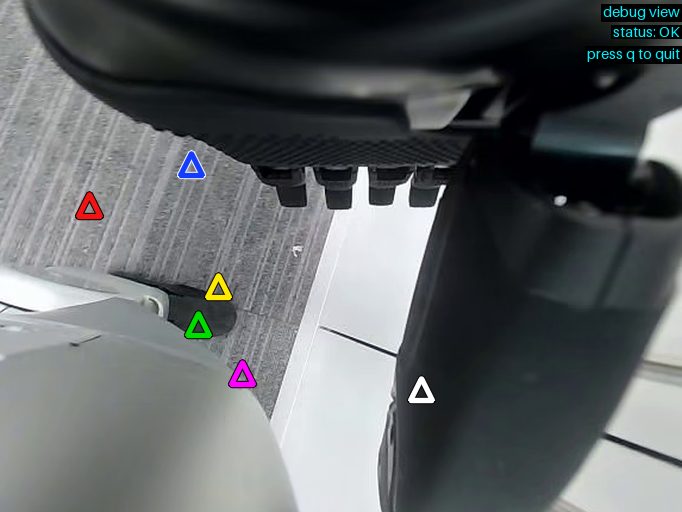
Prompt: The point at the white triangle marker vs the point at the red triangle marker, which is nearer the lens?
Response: It's the point at the white triangle marker.

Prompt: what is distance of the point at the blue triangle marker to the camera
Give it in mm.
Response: Roughly 565mm.

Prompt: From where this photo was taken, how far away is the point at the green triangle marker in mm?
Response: That's 538mm.

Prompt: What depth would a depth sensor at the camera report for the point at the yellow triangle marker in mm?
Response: That's 575mm.

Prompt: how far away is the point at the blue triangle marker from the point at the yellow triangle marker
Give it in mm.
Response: Around 194mm.

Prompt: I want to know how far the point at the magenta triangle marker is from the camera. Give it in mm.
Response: It's roughly 590mm from the lens.

